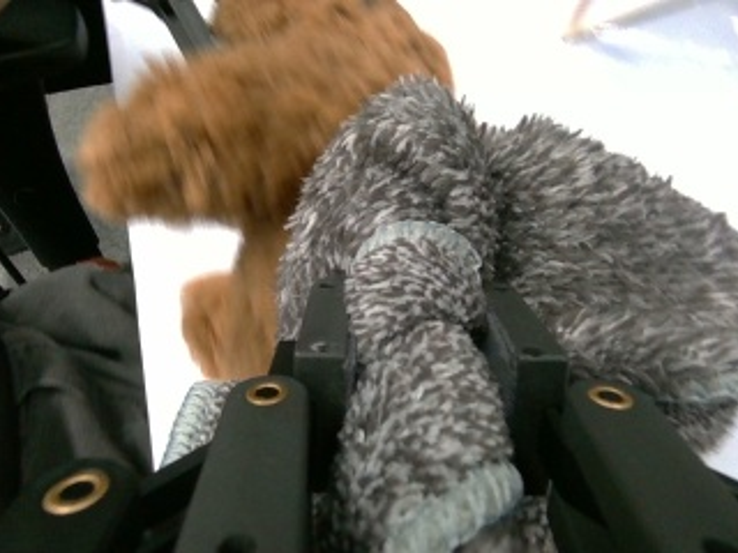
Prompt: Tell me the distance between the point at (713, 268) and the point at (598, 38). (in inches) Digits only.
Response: 11.7

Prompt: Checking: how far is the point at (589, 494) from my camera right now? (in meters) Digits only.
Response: 0.060

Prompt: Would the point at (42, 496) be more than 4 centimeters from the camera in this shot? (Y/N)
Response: Y

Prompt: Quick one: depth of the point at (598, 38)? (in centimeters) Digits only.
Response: 33.4

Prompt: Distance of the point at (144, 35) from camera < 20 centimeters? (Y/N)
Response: N

